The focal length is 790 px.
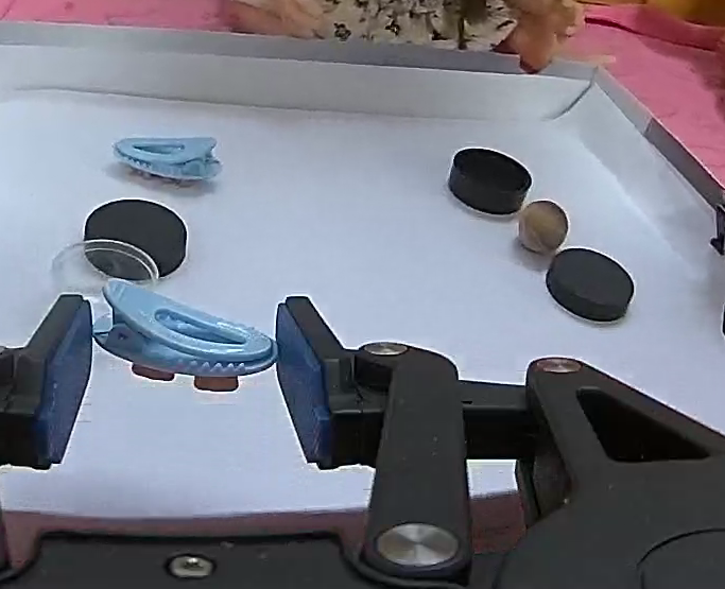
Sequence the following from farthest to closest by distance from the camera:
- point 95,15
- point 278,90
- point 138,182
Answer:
1. point 95,15
2. point 278,90
3. point 138,182

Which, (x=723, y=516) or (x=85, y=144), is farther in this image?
(x=85, y=144)

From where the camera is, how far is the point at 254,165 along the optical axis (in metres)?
0.302

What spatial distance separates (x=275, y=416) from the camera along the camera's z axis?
216 millimetres

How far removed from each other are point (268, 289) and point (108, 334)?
0.101 meters

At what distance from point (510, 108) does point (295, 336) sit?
276mm

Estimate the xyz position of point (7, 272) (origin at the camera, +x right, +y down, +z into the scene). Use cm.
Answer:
(-10.8, -0.4, 22.7)

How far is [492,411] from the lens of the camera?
10.4 cm

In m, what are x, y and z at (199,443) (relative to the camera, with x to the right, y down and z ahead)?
(-0.041, 0.040, 0.203)

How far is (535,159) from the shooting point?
0.354m

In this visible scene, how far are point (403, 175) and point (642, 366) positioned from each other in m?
0.125

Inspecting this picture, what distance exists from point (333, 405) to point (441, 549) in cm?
4.2

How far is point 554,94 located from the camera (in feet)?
1.251

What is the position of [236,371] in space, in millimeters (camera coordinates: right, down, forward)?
(-25, 16, 158)

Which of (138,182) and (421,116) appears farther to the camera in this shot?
(421,116)

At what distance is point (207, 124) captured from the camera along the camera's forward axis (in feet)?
1.035

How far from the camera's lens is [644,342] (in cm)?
27.6

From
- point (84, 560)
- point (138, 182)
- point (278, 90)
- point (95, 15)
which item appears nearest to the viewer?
point (84, 560)

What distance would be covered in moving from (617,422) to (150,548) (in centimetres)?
6.2

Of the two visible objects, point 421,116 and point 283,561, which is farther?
point 421,116

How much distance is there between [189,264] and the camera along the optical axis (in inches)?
9.98

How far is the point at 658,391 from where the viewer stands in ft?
0.848

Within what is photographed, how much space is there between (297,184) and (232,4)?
0.471 ft
